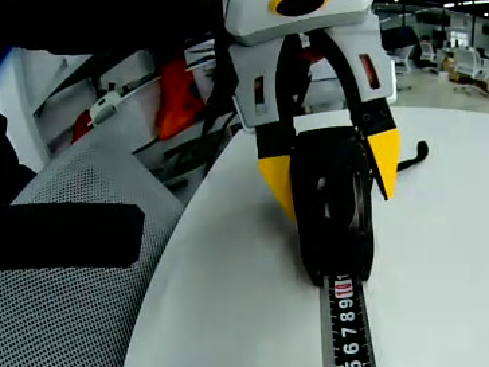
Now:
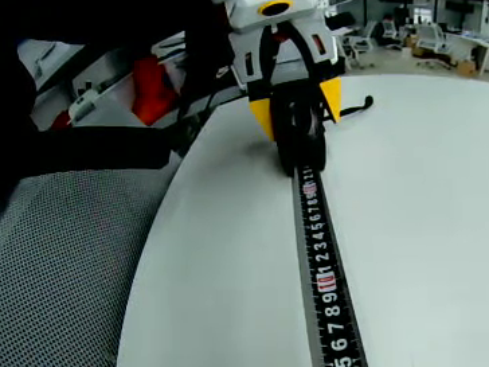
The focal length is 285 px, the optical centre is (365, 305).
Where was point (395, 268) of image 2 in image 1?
out of view
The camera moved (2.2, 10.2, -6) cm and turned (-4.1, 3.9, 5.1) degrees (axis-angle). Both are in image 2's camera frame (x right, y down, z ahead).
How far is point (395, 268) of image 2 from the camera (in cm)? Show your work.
Same point in image 1: out of view, so can't triangulate
Estimated depth ≈ 18.1 cm
